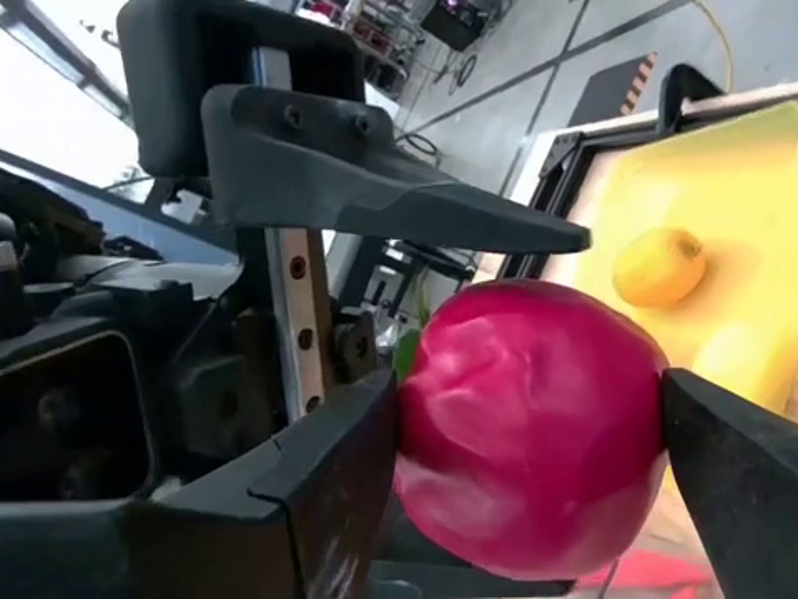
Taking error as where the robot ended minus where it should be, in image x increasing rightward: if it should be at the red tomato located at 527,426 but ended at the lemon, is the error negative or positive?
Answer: positive
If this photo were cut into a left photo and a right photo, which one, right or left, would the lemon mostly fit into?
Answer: right
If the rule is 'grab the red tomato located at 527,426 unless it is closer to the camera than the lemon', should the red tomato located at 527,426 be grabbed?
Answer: no
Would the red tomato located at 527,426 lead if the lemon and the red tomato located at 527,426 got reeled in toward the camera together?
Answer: yes
